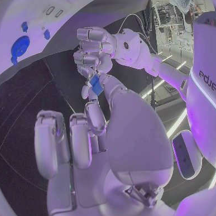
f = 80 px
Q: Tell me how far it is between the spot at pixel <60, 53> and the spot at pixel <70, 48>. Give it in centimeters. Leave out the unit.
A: 31.4
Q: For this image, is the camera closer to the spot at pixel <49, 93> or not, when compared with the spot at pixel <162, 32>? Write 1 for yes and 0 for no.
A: 1
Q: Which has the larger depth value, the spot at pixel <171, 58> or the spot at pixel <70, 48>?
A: spot at pixel <171, 58>
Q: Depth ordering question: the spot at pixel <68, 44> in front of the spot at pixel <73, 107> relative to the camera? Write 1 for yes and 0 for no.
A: 1
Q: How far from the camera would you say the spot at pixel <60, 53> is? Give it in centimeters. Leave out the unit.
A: 66.3
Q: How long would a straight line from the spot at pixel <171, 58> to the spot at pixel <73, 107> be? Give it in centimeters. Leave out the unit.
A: 506.7
